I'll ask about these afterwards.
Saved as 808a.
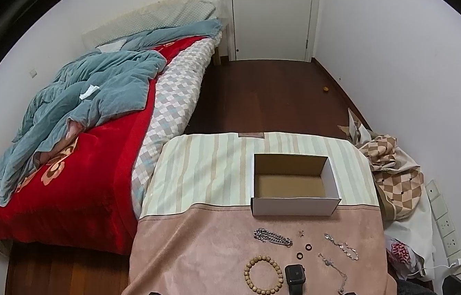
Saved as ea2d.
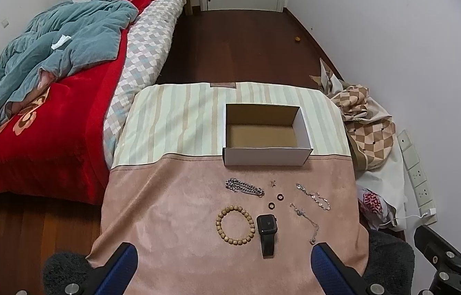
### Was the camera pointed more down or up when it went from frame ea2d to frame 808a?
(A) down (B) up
B

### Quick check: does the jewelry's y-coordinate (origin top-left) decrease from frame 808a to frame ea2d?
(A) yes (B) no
A

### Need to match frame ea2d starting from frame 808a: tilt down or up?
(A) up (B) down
B

